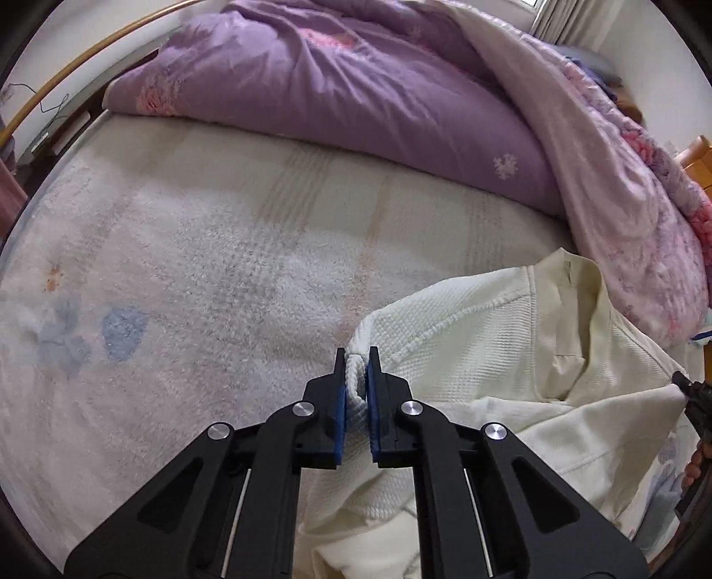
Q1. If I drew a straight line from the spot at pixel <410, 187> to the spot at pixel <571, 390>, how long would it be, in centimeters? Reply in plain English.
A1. The real-world distance between the spot at pixel <410, 187> and the spot at pixel <571, 390> is approximately 29.0 cm.

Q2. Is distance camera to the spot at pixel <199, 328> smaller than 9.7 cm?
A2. no

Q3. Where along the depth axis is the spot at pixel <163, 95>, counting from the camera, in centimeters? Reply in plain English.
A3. From the lens, the spot at pixel <163, 95> is about 26.0 cm away.

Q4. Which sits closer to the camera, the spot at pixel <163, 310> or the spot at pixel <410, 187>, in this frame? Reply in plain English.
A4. From the camera's viewpoint, the closer of the spot at pixel <163, 310> and the spot at pixel <410, 187> is the spot at pixel <163, 310>.

